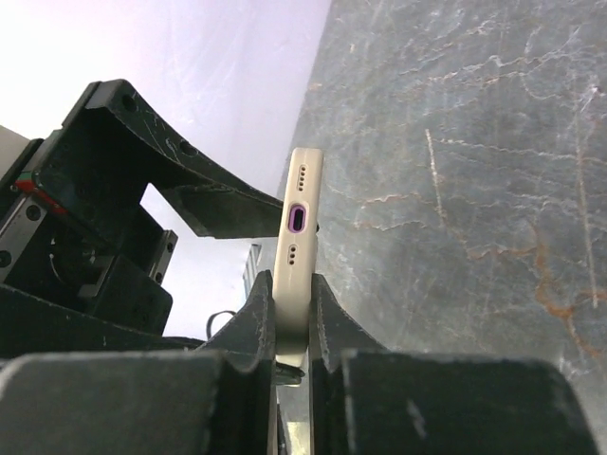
- Depth of pixel column 302, row 80 from the viewer?
- 22.7 in
- Estimate depth: pixel column 283, row 273.
- 4.5 in
- Work out how far pixel column 417, row 18 is from the camera's viewpoint.
- 10.6 in
